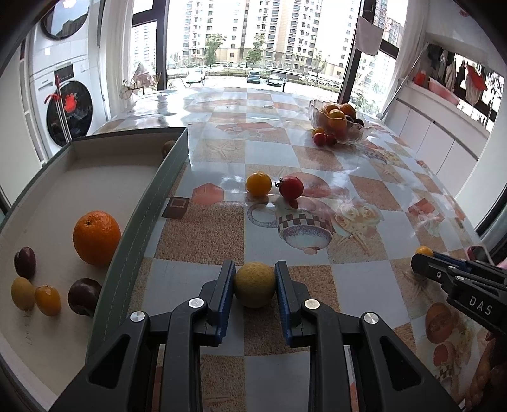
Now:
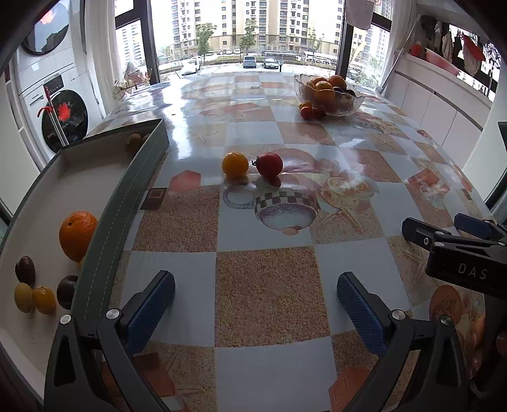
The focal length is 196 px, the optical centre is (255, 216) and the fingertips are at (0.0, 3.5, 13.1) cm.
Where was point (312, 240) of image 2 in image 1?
[329, 259]
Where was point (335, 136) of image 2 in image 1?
[344, 163]
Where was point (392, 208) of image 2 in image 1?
[395, 235]
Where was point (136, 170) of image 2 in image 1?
[162, 178]
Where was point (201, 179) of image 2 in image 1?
[224, 194]
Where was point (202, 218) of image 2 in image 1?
[228, 233]
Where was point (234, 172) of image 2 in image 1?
[258, 191]
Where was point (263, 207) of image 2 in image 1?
[286, 227]
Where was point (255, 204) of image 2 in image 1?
[278, 223]
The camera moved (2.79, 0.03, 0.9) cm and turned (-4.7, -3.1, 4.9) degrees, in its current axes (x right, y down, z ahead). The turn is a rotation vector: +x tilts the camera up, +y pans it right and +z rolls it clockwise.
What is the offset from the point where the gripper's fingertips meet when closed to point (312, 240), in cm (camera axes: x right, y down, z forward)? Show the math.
In image 1: (329, 259)
Lens distortion: too large to triangulate
Depth ≈ 13.4 cm
Right of the camera ≈ 4.1 cm
Down from the camera ≈ 1.6 cm
From the fingertips = (right, down, depth) - fingertips = (4.1, 1.6, 13.4) - (0.0, 3.5, 13.1) = (4.1, -1.9, 0.3) cm
If I closed now, would that point be between the fingertips? maybe
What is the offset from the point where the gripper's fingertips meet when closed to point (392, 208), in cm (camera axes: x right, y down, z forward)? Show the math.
In image 1: (395, 235)
Lens distortion: too large to triangulate
Depth ≈ 15.3 cm
Right of the camera ≈ 13.0 cm
Down from the camera ≈ -0.8 cm
From the fingertips = (right, down, depth) - fingertips = (13.0, -0.8, 15.3) - (0.0, 3.5, 13.1) = (13.0, -4.3, 2.2) cm
If I closed now, would that point be between the fingertips? no
